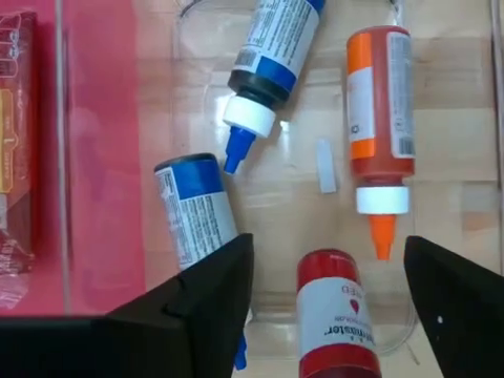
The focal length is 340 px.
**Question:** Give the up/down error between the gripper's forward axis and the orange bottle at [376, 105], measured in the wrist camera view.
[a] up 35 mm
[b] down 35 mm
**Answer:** [a] up 35 mm

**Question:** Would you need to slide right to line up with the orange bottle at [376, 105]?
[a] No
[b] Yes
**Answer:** [b] Yes

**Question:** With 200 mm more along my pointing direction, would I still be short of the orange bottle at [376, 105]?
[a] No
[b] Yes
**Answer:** [a] No

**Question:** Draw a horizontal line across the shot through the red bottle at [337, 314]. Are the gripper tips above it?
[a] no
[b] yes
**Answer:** [b] yes

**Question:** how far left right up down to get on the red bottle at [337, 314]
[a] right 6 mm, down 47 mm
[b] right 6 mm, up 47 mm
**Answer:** [a] right 6 mm, down 47 mm

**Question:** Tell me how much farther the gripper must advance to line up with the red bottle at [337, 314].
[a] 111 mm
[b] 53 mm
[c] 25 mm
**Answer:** [c] 25 mm

